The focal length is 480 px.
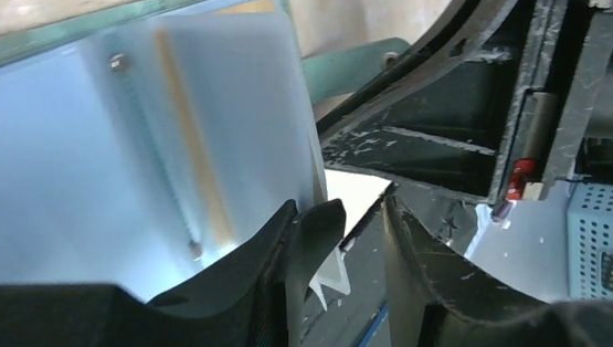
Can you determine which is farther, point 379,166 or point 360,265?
point 360,265

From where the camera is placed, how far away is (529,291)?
0.560 m

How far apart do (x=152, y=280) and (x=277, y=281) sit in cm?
8.6

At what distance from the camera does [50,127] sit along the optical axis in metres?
0.131

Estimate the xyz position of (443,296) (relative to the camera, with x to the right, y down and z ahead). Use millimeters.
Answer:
(22, 19, 74)

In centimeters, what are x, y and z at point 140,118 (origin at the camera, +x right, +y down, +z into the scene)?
(-5.1, -1.7, 15.1)

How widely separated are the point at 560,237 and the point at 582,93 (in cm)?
57.6

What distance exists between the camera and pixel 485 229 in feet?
1.362

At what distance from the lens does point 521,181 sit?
18.5cm

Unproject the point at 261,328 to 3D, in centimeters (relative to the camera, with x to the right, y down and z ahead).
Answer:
(-0.7, 2.4, 7.5)

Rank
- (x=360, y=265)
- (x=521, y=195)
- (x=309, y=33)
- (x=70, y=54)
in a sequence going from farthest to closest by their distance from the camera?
(x=360, y=265) → (x=309, y=33) → (x=521, y=195) → (x=70, y=54)

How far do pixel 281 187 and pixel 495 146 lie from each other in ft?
0.291

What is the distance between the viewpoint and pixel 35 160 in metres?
0.130

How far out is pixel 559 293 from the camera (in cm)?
70.3

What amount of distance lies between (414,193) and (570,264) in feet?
1.780

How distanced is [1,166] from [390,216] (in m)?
0.099

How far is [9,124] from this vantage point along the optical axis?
0.124m

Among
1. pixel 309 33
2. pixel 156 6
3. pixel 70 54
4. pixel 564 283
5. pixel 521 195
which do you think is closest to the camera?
pixel 70 54

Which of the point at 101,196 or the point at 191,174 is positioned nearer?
the point at 101,196

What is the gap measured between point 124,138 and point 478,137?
0.428 feet

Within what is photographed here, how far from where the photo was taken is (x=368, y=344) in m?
0.285

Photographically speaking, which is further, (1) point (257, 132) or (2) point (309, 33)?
(2) point (309, 33)

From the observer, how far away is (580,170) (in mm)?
339
